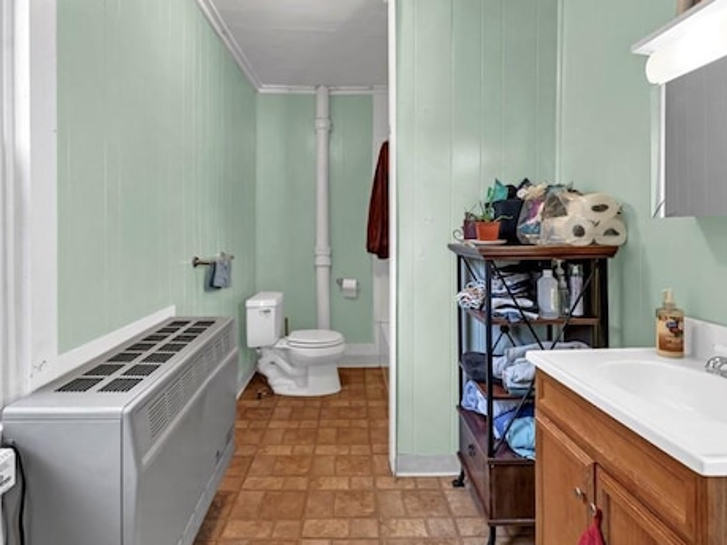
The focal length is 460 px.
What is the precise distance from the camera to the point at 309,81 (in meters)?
3.69

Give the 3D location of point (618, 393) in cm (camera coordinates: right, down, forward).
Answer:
(57, 27, 105)

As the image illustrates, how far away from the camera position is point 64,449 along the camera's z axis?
1.05m

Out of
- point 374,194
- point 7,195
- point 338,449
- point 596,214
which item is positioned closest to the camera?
point 7,195

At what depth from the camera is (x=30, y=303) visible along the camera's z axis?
3.62 ft

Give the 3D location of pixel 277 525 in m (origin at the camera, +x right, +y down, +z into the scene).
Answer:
(-0.35, 1.03, 1.93)

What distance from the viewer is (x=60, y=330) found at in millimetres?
1244

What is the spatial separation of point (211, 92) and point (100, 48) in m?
1.23

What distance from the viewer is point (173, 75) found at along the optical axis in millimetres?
1986

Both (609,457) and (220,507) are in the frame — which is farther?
(220,507)

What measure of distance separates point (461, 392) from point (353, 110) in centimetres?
267

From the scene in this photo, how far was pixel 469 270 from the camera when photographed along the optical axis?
2.24 meters

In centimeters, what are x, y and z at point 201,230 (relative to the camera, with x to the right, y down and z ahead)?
(-87, -23, 245)

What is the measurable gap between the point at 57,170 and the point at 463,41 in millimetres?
1878

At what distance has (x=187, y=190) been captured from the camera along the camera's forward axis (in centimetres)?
221

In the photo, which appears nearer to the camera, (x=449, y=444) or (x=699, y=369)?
(x=699, y=369)

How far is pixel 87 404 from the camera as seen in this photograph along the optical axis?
3.48ft

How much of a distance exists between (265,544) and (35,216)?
144cm

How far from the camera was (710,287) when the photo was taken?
1.33 metres

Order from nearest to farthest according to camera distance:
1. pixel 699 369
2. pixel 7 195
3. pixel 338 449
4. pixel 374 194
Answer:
pixel 7 195 < pixel 699 369 < pixel 338 449 < pixel 374 194

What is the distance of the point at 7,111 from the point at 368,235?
9.52ft

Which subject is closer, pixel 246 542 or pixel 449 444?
pixel 246 542

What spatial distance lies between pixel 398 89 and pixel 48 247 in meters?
1.68
